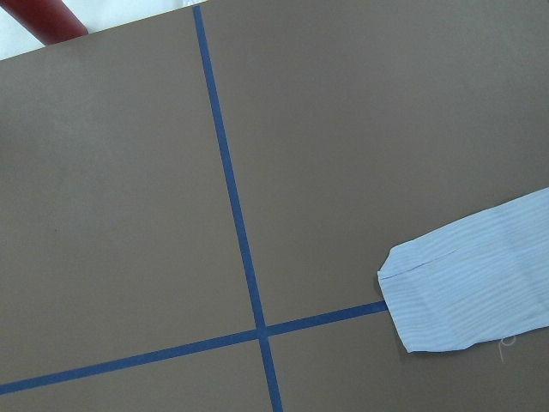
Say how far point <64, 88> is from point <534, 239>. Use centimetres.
Approximately 56.4 cm.
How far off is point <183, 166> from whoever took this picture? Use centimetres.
Approximately 46.1 cm.
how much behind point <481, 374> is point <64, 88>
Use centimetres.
Approximately 11.9 cm.
